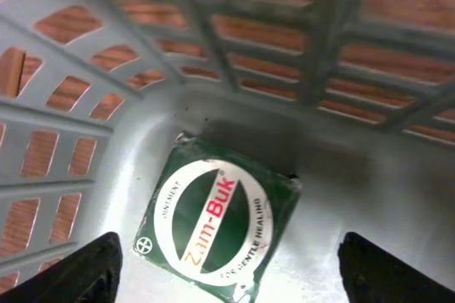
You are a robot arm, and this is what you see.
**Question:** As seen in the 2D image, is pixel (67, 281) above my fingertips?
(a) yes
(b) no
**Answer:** b

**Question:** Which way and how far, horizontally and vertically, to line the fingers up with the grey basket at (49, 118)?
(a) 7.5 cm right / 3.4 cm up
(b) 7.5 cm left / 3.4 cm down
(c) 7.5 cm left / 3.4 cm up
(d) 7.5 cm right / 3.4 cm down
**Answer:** c

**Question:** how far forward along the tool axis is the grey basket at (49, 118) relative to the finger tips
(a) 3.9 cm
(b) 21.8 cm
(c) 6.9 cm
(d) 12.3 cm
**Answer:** a

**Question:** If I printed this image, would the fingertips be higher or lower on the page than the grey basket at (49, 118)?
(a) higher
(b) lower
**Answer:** b

